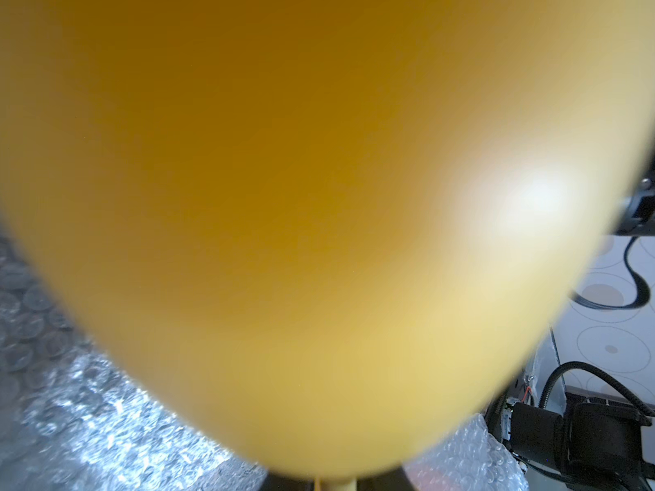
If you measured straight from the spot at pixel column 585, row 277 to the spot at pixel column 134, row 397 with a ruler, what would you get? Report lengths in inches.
28.1
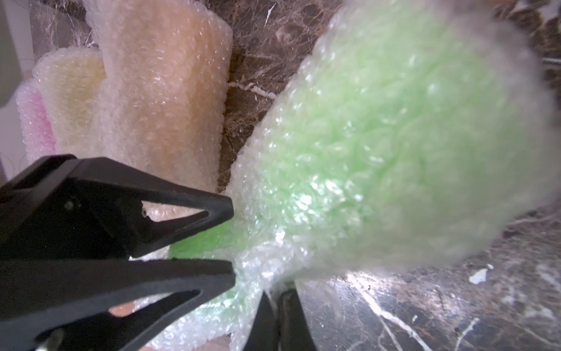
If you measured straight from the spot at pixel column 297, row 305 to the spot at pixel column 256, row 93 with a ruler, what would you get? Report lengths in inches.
6.5
